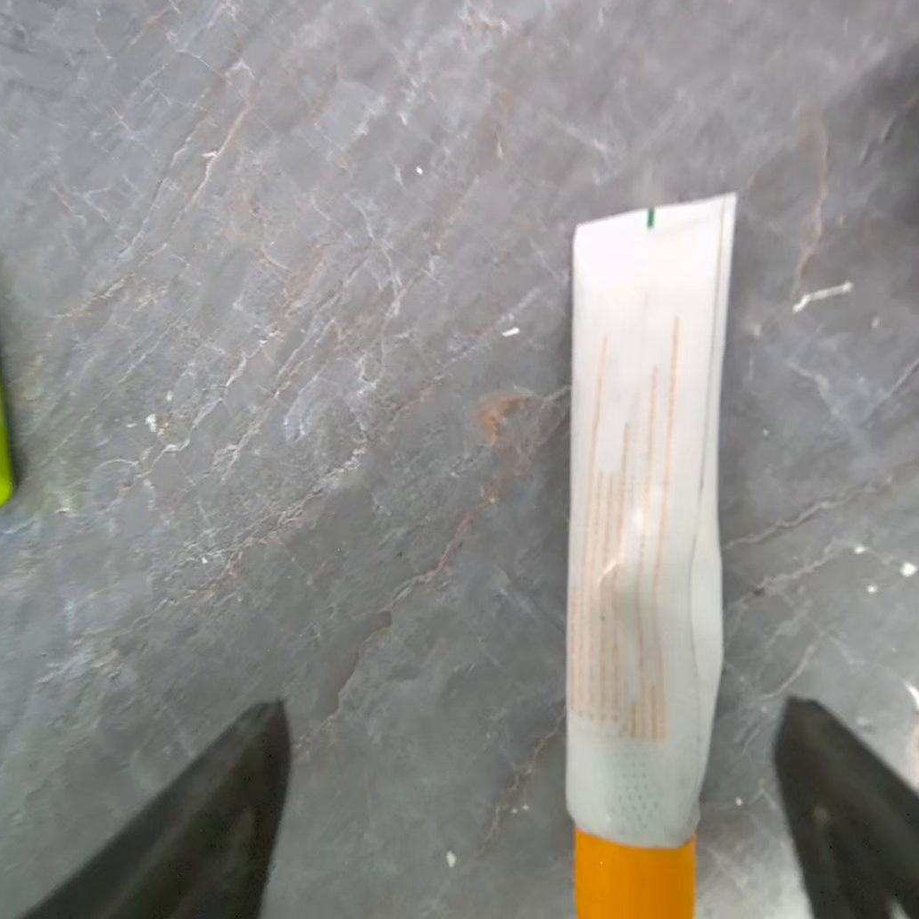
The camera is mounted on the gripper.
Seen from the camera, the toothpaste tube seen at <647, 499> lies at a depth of 14.6 cm.
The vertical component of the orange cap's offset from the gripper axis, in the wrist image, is 5.9 cm down.
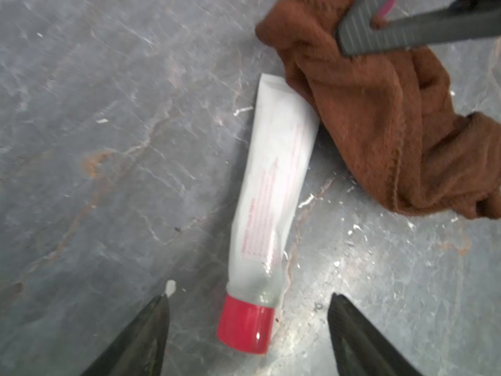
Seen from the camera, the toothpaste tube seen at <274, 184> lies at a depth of 13.5 cm.
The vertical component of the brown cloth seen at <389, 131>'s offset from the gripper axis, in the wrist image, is 4.6 cm up.
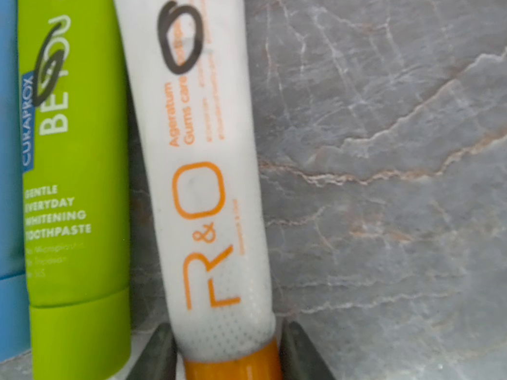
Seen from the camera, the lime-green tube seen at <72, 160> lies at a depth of 10.0 cm.
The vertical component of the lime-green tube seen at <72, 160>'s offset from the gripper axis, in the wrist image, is 4.0 cm up.
